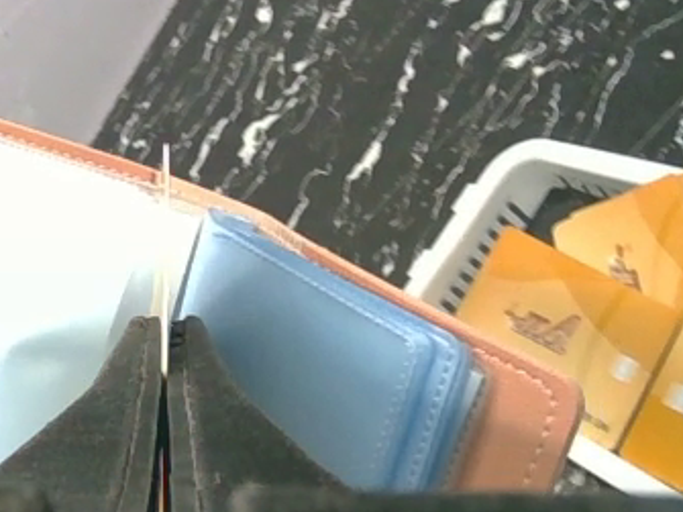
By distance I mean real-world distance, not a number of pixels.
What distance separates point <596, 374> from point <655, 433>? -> Approx. 3.1 centimeters
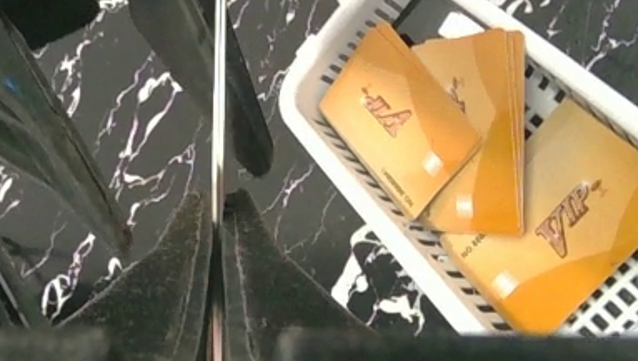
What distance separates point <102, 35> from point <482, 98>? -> Approx. 34.9 centimeters
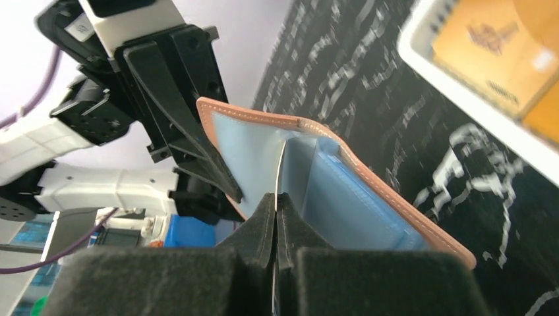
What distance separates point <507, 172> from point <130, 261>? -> Approx. 20.3 centimeters
